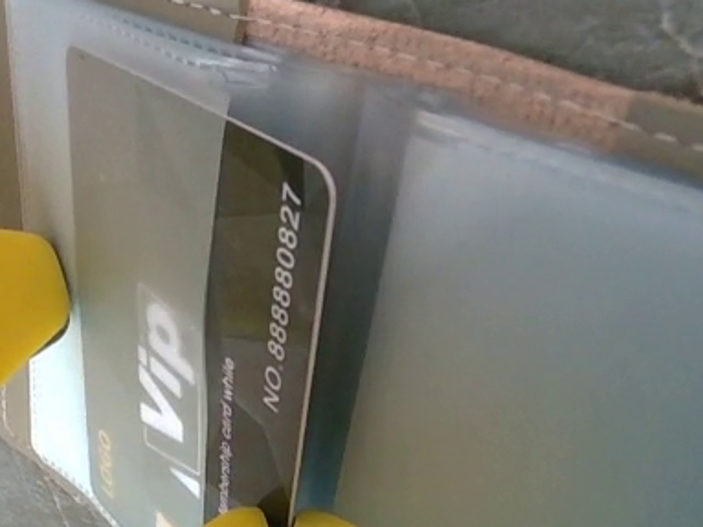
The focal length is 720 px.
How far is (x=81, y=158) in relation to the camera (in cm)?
10.3

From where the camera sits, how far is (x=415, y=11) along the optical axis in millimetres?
80

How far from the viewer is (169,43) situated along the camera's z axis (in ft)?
0.293

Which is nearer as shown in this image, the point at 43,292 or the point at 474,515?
the point at 474,515

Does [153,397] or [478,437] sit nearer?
[478,437]

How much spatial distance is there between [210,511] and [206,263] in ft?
0.124

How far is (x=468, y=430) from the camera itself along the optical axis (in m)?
0.079

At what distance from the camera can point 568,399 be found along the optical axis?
7.2 centimetres

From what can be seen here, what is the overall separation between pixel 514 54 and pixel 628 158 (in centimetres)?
1.6

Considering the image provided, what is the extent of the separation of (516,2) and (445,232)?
24mm

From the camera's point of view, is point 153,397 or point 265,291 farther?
point 153,397

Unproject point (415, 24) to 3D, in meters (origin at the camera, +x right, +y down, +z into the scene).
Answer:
(0.007, -0.026, 0.081)

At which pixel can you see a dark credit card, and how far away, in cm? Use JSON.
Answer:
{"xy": [243, 303], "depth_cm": 8.7}

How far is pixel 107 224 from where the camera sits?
0.103 m

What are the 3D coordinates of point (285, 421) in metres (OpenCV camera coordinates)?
(-0.008, 0.019, 0.087)

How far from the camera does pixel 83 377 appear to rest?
0.120m

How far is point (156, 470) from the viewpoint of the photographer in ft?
0.361
